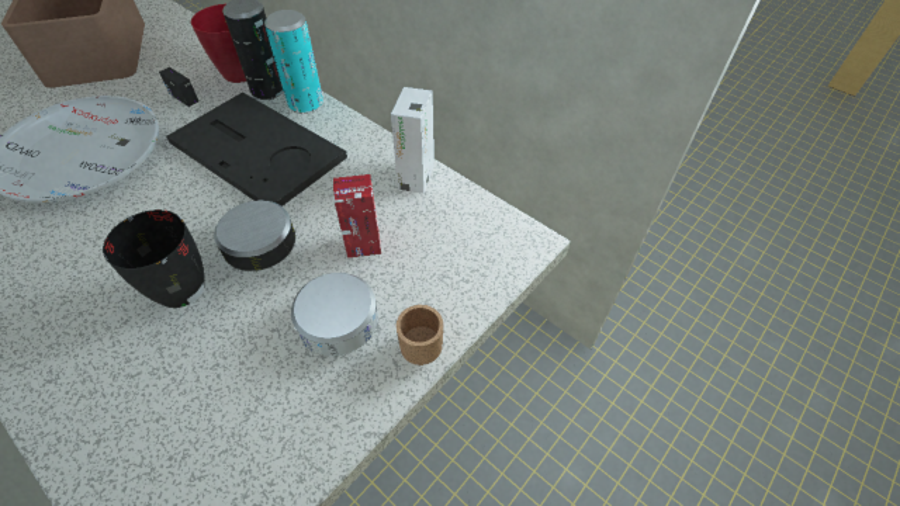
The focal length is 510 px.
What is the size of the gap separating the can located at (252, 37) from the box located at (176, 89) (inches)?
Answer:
3 in
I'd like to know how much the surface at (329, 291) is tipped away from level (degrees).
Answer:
0 deg
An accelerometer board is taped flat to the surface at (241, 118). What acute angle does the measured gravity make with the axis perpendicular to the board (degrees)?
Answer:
0 deg
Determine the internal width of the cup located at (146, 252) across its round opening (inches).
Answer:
3 in
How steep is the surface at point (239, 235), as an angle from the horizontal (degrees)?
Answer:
0 deg
